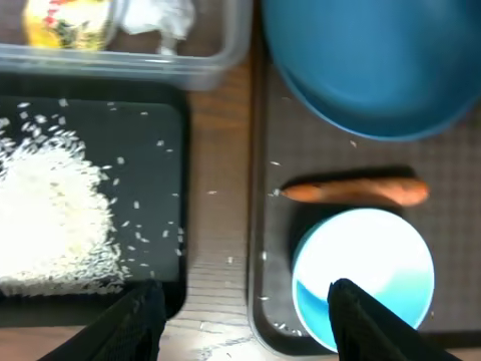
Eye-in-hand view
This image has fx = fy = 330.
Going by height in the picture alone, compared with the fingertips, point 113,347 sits lower.
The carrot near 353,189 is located 0.215 m from the end effector's fingertips.
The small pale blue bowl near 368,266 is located 0.246 m from the end effector's fingertips.
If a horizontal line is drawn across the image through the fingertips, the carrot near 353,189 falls above it.
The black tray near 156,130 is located 0.216 m from the end effector's fingertips.
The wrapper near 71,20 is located 0.230 m from the end effector's fingertips.
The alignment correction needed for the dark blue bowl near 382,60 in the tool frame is 0.130 m to the right and 0.040 m up.
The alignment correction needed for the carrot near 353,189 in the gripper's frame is 0.096 m to the right and 0.060 m down.
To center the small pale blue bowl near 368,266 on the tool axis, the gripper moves 0.117 m to the right and 0.135 m down.
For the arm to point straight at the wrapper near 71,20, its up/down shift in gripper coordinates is 0.074 m up.
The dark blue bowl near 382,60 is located 0.287 m from the end effector's fingertips.
